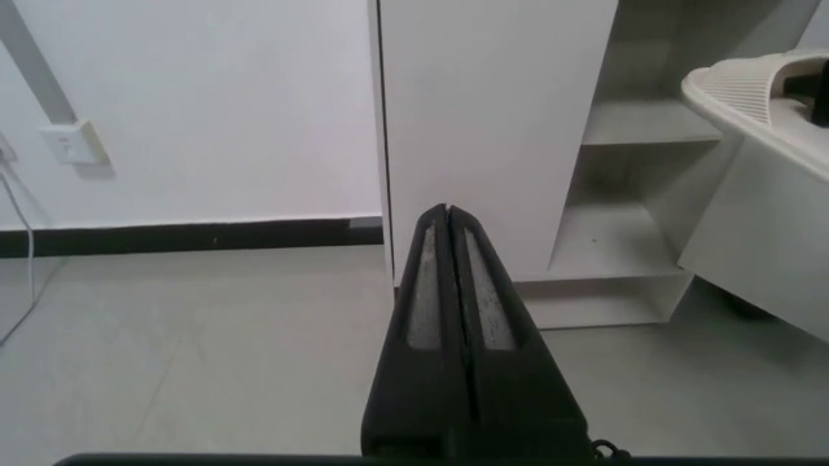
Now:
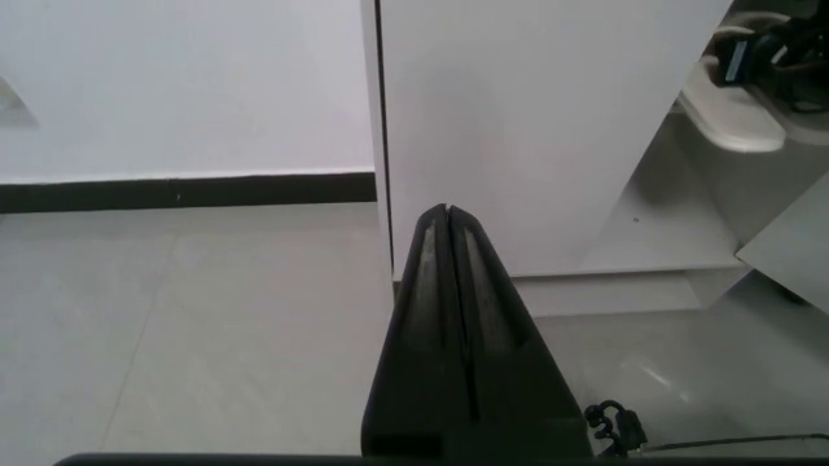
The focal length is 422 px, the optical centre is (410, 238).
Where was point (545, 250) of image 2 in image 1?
[515, 255]
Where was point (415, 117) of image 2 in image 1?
[407, 141]
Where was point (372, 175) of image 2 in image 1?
[377, 213]
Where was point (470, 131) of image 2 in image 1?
[446, 152]
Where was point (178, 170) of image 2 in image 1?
[218, 216]
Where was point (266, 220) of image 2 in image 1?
[287, 258]
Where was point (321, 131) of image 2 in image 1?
[337, 181]
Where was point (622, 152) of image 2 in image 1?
[558, 167]
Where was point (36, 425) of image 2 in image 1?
[86, 419]
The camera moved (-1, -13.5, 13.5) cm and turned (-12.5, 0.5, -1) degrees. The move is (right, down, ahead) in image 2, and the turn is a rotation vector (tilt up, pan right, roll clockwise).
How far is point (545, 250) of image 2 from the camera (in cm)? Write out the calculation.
Match in image 1: (515, 255)
Lens distortion: small
Corrected for the turn = (515, 255) rotated by (12.5, -0.5, 1) degrees = (513, 164)
Disparity in y = 164 - 250 = -86 px
Pixels from centre = 164 - 238 = -74 px
Depth = (focal length * move down - pixels from centre * move ahead) / disparity = (422 * (-13.5) - (-74) * 13.5) / (-86) = (-5697 - (-999)) / (-86) = -4698 / (-86) = 54.6 cm
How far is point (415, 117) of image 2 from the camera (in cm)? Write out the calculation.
Match in image 1: (407, 141)
Lens distortion: small
Corrected for the turn = (407, 141) rotated by (12.5, -0.5, 1) degrees = (406, 37)
Disparity in y = 37 - 117 = -80 px
Pixels from centre = 37 - 238 = -201 px
Depth = (focal length * move down - pixels from centre * move ahead) / disparity = (422 * (-13.5) - (-201) * 13.5) / (-80) = (-5697 - (-2713.5)) / (-80) = -2983.5 / (-80) = 37.3 cm
